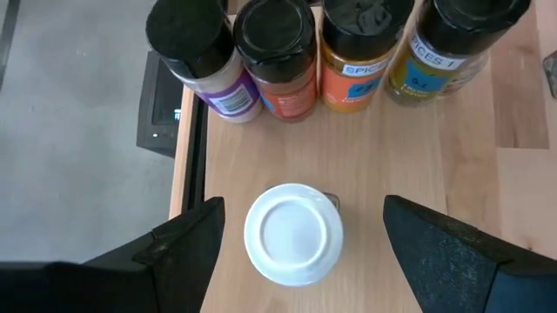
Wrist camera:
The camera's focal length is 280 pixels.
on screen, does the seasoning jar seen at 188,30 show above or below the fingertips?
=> Above.
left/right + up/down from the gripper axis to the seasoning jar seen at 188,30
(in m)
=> Left 0.06 m; up 0.07 m.
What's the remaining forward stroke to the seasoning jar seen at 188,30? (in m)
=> 0.06 m.
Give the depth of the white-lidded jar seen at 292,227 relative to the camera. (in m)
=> 0.13 m.
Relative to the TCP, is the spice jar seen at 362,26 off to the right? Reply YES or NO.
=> YES.
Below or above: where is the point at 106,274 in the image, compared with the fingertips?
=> Below.
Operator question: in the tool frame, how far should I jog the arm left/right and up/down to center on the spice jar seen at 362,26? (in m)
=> Right 0.03 m; up 0.07 m.
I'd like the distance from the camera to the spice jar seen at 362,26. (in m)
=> 0.13 m.
